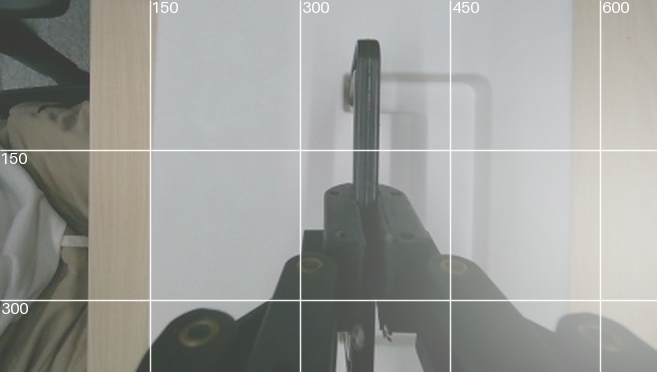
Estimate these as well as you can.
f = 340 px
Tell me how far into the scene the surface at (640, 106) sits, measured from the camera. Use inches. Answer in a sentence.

The distance from the camera to the surface at (640, 106) is 11.2in.

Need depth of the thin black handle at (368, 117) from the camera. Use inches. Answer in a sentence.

The thin black handle at (368, 117) lies at roughly 4.4in from the camera.

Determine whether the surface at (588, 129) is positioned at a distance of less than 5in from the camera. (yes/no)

No

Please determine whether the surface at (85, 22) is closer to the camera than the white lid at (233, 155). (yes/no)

No

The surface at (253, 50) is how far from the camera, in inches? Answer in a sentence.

The photo places the surface at (253, 50) at a depth of 11.7in.

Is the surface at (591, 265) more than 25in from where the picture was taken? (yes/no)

No

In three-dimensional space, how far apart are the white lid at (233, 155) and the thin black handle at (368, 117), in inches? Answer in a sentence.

The white lid at (233, 155) and the thin black handle at (368, 117) are 8.4in apart.

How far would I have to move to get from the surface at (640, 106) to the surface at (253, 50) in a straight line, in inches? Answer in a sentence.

The straight-line distance between the surface at (640, 106) and the surface at (253, 50) is 13.2in.

